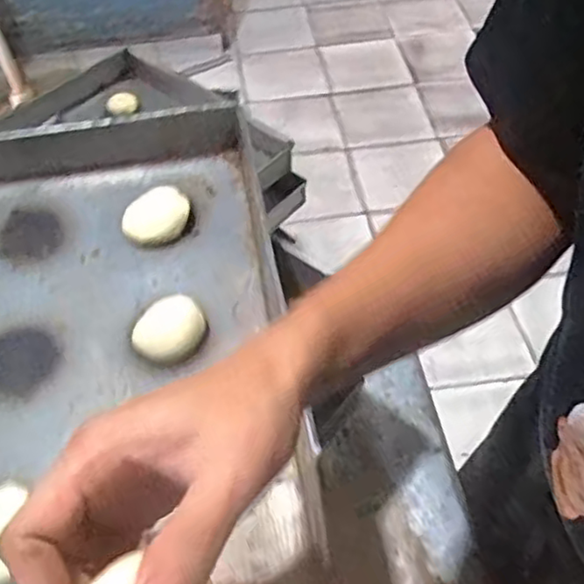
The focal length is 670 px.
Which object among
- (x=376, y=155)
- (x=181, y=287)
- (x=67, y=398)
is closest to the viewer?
(x=67, y=398)

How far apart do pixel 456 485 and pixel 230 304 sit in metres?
0.335

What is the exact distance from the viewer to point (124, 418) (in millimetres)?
272

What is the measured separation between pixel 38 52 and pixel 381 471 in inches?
81.23

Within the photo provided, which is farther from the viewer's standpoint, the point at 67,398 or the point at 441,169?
the point at 67,398

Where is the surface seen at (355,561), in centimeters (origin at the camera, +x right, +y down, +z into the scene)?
(6.4, 27.2, 68.4)

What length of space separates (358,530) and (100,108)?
94.3 cm

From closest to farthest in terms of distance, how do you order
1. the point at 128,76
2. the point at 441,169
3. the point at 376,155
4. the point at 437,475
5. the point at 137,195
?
the point at 441,169 → the point at 137,195 → the point at 437,475 → the point at 128,76 → the point at 376,155

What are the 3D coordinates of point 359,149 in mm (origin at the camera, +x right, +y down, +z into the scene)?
(211, -450, 2126)

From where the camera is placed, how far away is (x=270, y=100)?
87.49 inches

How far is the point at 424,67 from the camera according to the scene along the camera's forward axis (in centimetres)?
241.6

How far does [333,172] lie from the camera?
204.3cm

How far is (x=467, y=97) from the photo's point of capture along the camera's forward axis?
225.4 centimetres

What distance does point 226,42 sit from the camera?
8.002 feet

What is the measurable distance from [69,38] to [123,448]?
2.302 metres

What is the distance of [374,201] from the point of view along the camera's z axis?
2.004 meters

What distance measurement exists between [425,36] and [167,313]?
91.21 inches

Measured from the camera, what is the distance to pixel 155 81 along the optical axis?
1324 mm

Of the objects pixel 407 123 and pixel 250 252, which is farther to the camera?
pixel 407 123

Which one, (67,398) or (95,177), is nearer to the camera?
(67,398)

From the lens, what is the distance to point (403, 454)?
74.7cm

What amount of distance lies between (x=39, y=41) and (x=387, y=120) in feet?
3.913

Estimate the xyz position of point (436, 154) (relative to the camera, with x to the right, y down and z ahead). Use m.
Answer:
(0.460, -0.441, 2.178)
